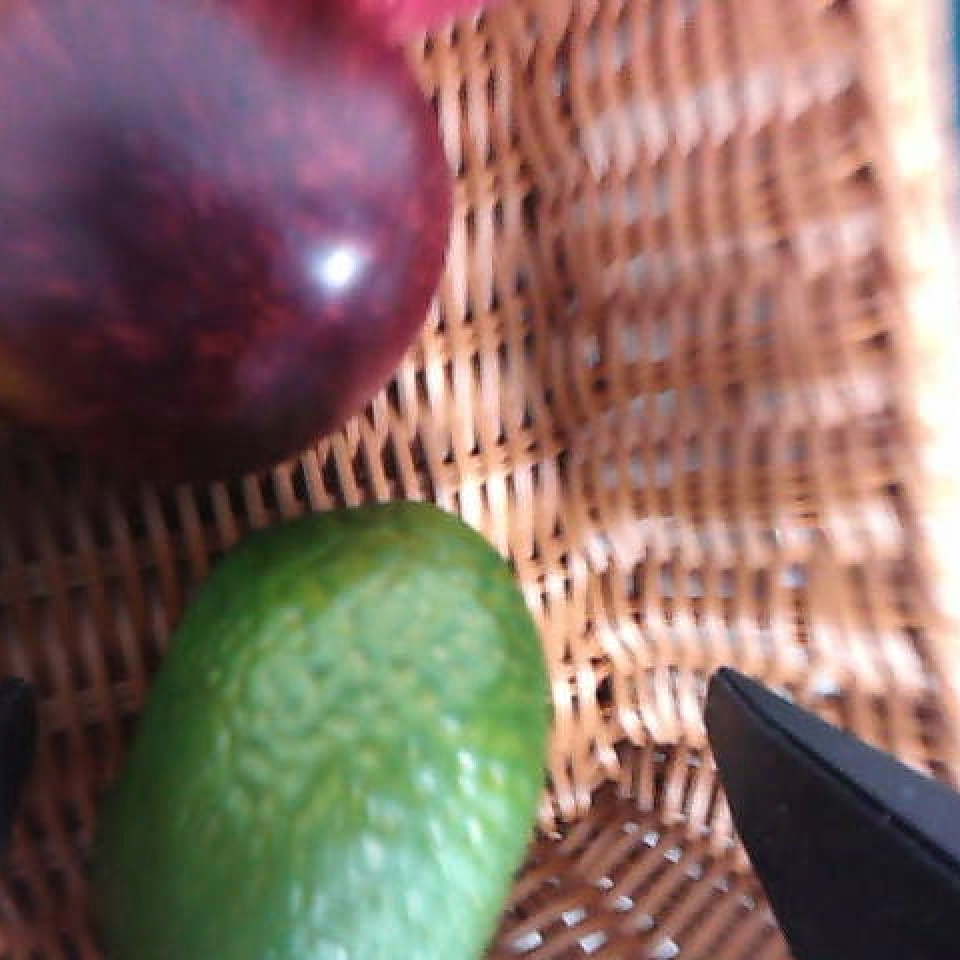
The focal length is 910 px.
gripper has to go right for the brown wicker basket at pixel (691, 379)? yes
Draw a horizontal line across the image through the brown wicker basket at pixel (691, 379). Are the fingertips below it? yes
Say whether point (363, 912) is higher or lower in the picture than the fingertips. lower
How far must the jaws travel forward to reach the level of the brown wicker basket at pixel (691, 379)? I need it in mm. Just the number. 32
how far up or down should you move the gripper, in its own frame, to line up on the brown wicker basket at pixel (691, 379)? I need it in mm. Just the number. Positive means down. -36
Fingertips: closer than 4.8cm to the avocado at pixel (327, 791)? yes
